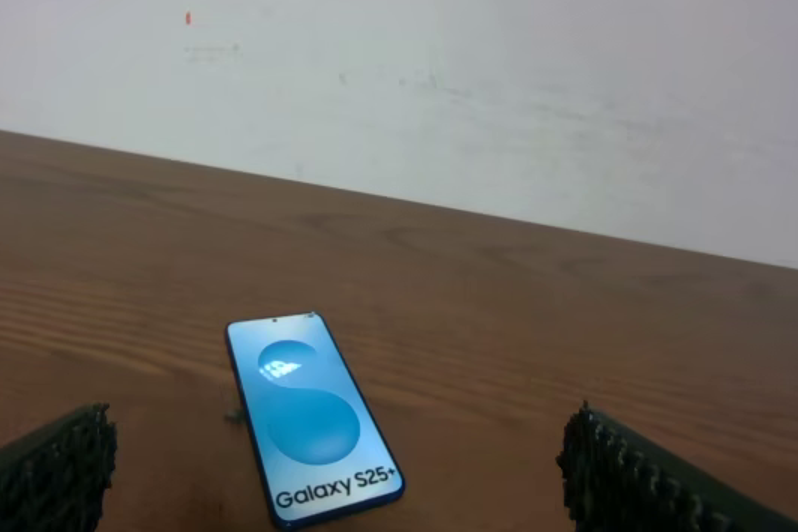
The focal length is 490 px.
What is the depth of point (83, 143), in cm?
60.4
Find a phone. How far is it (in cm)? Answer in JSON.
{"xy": [330, 472], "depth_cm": 26.4}
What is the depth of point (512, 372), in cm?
37.4
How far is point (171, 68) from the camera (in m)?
0.554
